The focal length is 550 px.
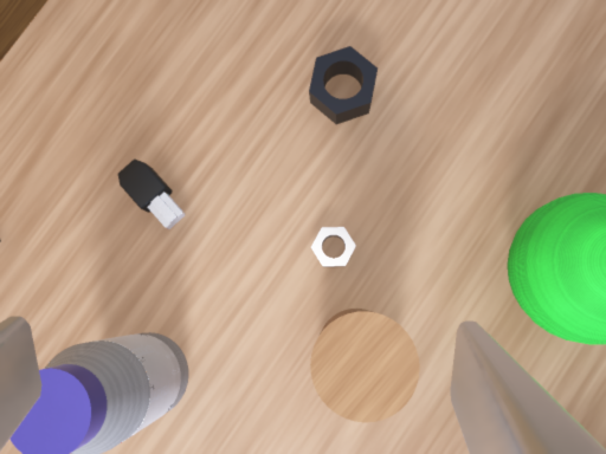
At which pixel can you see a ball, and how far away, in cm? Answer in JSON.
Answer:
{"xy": [563, 267], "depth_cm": 22.0}

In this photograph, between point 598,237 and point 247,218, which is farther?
point 247,218

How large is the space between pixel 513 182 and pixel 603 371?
102 mm

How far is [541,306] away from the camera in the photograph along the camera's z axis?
231 mm

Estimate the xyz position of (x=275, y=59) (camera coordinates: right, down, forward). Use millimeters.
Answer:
(-15, -91, 302)

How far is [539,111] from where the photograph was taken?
0.290m

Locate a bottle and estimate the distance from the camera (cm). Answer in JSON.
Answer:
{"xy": [103, 394], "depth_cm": 19.7}

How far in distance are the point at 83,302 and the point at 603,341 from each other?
0.812 feet

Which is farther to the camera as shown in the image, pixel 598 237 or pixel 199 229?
pixel 199 229

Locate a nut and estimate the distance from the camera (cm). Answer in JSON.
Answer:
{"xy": [336, 67], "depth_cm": 28.9}

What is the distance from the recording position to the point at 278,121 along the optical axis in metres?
0.297

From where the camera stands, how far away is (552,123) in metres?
0.288

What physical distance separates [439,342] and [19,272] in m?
0.223

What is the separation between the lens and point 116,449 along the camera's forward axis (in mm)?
280

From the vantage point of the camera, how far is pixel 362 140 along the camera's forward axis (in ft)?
0.962

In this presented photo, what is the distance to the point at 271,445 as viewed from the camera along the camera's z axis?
27.6 centimetres

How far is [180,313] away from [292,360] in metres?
0.063

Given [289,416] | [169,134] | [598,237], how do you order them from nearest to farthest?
[598,237] → [289,416] → [169,134]

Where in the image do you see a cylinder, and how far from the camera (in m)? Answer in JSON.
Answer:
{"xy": [363, 365], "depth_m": 0.199}

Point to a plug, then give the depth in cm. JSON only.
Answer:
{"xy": [149, 192], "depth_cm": 28.2}

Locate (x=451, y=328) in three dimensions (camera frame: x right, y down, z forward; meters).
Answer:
(0.075, 0.051, 0.278)

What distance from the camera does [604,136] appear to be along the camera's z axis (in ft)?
0.938
